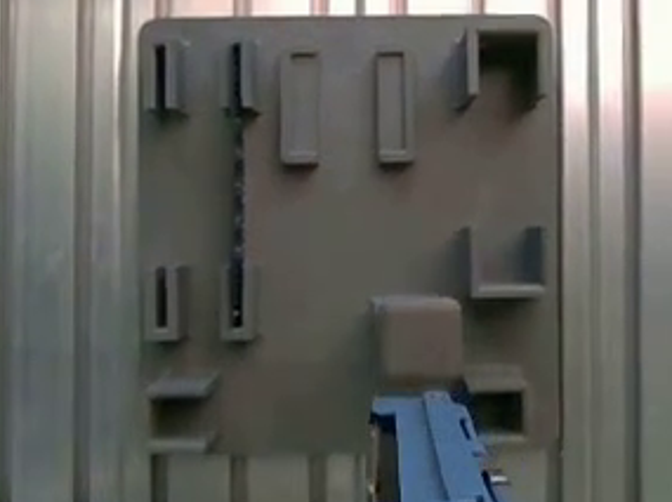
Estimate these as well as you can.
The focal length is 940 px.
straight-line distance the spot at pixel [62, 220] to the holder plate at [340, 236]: 141 mm
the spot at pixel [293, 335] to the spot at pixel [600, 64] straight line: 206 mm
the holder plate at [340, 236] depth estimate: 461 mm
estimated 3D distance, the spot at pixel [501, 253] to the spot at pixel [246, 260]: 125 mm
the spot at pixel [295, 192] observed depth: 462 mm
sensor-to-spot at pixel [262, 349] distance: 465 mm
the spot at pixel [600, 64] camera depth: 465 mm
